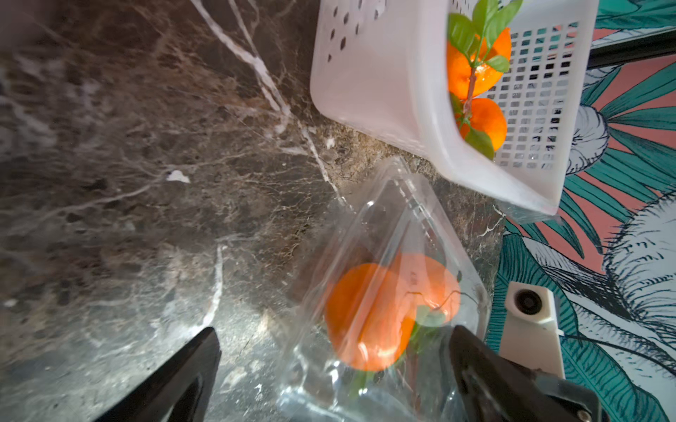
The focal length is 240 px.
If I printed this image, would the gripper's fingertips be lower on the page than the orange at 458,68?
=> Yes.
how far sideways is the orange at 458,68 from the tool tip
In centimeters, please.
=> For the orange at 458,68: 11 centimeters to the right.
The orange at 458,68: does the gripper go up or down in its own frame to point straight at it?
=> To aim directly at the orange at 458,68, the end effector must shift, in its own frame, up.
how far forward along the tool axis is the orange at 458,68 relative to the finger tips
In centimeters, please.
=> 17 centimeters more.
